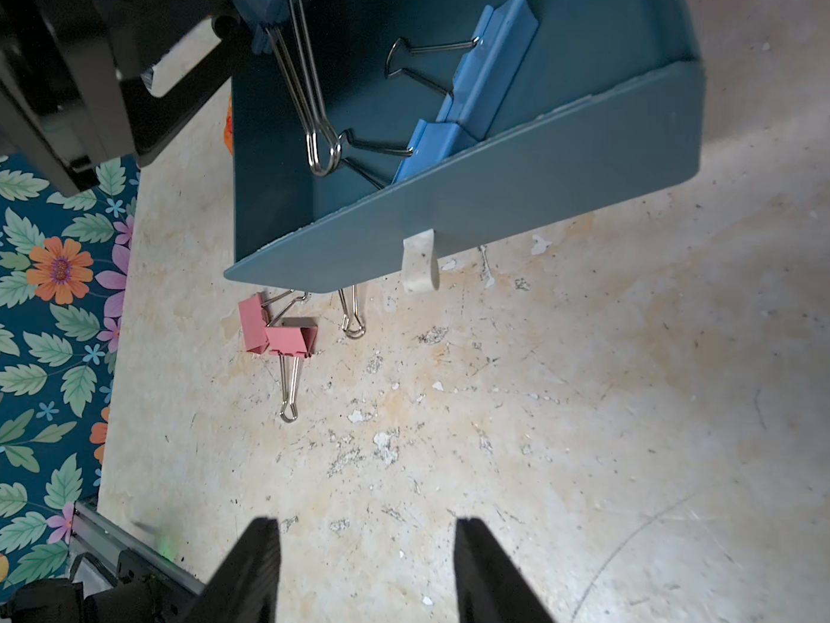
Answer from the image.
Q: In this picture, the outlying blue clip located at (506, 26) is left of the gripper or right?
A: Right.
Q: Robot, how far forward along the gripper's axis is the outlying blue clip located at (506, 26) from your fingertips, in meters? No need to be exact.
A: 0.13 m.
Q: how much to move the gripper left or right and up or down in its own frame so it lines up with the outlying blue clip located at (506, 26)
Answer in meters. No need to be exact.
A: Right by 0.06 m / up by 0.11 m.
